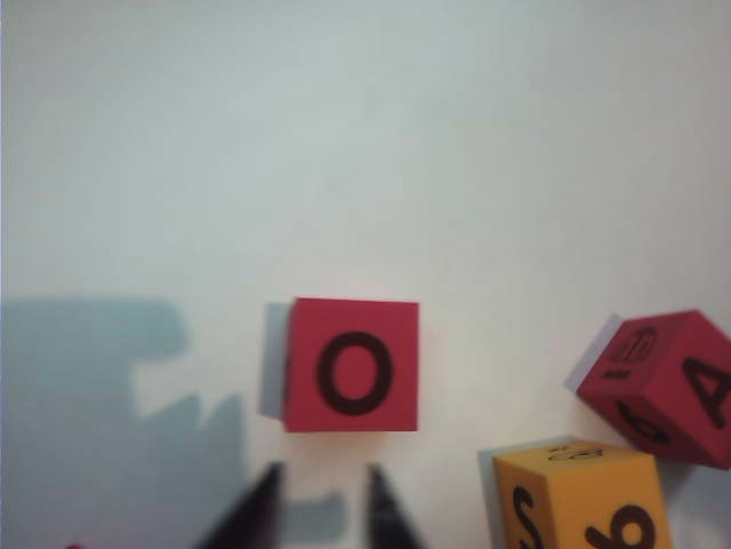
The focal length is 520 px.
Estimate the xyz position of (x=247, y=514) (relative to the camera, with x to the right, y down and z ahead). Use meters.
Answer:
(-0.020, 0.038, 0.083)

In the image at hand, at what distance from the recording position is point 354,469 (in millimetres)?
244

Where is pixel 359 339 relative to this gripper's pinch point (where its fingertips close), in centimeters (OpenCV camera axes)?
(0.3, -1.3, 10.9)

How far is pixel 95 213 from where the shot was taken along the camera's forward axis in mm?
246

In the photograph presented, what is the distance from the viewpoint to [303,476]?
23.9 centimetres

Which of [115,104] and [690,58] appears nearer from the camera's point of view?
[115,104]

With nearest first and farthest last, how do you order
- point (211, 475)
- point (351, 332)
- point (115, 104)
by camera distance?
point (351, 332), point (211, 475), point (115, 104)

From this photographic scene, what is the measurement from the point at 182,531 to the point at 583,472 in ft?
0.560

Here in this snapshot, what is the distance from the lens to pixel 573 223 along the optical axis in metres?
0.296

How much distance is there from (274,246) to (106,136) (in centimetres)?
9.7

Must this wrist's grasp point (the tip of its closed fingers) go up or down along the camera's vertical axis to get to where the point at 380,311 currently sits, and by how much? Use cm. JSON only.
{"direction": "up", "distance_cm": 2.3}

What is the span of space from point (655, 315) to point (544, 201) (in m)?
0.083

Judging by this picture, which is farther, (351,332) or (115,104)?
(115,104)

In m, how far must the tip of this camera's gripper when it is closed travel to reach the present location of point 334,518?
0.161

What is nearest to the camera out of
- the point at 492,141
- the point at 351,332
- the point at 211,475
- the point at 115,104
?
the point at 351,332

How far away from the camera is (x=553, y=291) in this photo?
0.284m

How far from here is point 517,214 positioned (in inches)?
11.42

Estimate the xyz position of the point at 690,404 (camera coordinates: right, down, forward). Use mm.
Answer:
(138, 56, 228)

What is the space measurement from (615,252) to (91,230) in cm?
27.5

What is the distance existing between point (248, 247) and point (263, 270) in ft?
0.045

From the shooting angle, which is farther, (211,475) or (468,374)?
(468,374)

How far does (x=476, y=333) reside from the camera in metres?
0.270

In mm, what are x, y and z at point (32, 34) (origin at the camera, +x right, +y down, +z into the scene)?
(-171, -120, 258)

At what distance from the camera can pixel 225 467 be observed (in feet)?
0.765

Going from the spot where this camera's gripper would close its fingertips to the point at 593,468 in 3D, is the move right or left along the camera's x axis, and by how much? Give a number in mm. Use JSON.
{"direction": "right", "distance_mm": 98}

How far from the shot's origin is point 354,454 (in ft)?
0.805

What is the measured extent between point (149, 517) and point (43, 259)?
124mm
